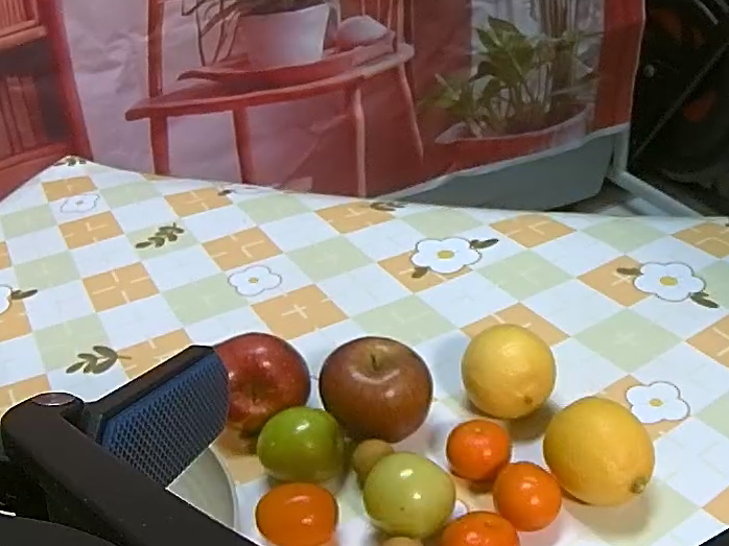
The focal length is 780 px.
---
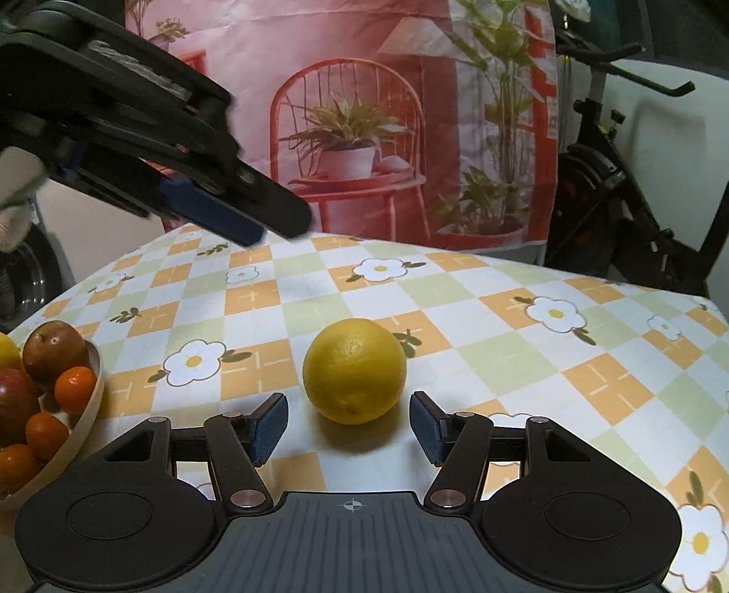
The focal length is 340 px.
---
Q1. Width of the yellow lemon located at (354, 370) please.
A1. about 5.4 cm

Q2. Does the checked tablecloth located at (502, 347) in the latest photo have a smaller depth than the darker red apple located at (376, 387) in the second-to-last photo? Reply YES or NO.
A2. YES

